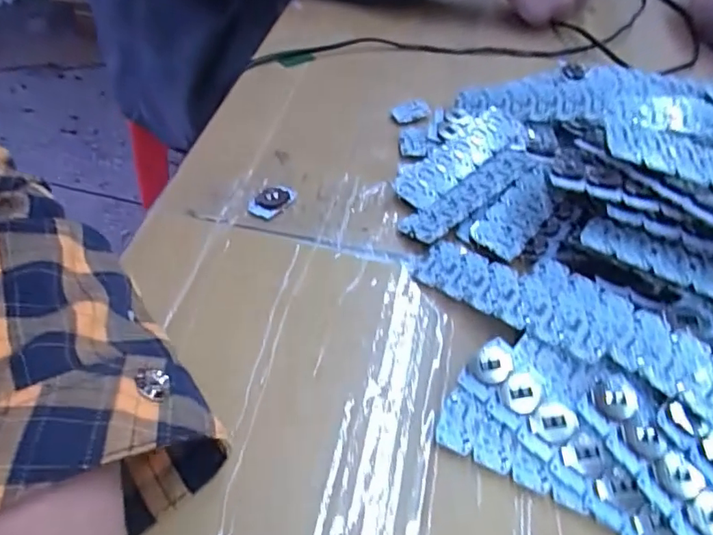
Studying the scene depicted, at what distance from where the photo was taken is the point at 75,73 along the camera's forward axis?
65.59 inches

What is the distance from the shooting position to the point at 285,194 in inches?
13.16

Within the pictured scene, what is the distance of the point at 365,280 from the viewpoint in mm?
302

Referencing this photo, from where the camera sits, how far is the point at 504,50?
48.3 centimetres

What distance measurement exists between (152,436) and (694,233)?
0.260 m

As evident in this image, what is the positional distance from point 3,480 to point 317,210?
0.715ft

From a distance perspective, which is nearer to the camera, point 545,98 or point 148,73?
point 545,98

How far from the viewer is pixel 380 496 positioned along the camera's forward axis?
0.230 m

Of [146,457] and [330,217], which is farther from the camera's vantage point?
[330,217]

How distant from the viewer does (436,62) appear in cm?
46.5

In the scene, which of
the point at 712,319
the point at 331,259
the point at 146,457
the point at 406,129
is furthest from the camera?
the point at 406,129

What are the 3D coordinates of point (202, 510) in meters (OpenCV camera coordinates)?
(-0.063, 0.099, 0.216)

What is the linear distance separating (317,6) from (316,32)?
3.1cm

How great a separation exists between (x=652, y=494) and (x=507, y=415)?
0.064 metres

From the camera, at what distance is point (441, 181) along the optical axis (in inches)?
13.49

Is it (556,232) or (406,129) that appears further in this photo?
(406,129)

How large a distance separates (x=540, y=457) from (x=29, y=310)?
0.729ft

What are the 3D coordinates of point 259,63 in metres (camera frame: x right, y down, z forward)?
(-0.080, -0.169, 0.439)

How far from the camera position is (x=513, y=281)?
0.281 m

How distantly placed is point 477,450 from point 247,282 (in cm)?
17.9

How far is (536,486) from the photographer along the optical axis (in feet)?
0.755

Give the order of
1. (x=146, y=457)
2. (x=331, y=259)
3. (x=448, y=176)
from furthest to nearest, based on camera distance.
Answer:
1. (x=448, y=176)
2. (x=331, y=259)
3. (x=146, y=457)

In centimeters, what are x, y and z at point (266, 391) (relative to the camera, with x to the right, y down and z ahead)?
(-4.3, 5.9, 25.0)
